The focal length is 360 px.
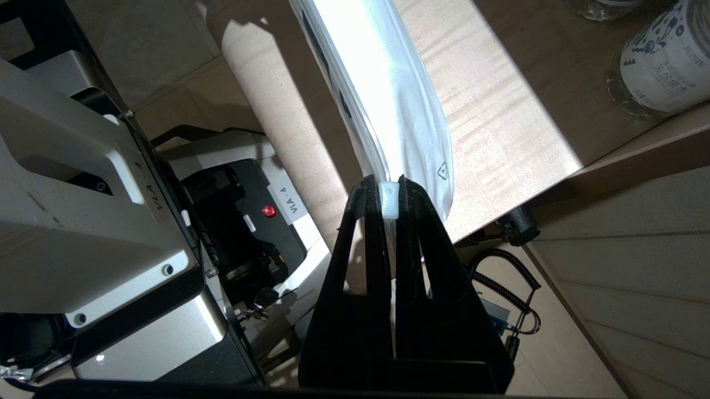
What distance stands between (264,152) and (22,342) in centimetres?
57.7

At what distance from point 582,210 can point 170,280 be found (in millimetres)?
711

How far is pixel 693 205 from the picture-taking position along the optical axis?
1.533 feet

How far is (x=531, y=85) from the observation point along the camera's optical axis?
0.977 ft

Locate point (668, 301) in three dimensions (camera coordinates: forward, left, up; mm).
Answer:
(629, -554, -182)

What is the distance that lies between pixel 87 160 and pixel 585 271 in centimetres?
95.0

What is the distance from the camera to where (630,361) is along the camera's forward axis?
2.889ft

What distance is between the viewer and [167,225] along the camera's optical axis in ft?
1.23

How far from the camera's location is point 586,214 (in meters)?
0.69

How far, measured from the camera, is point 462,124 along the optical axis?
29.4 cm

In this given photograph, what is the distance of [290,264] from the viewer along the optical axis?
83.0 centimetres

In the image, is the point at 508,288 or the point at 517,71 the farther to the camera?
the point at 508,288

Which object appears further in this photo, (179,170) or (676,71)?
(179,170)

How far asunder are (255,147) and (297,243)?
250mm

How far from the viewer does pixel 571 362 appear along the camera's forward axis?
1012 millimetres

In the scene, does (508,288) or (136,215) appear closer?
(136,215)

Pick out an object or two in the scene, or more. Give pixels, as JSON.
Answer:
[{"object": "bag", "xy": [388, 83]}]

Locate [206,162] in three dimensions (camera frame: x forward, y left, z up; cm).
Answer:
(84.2, 35.3, 8.6)
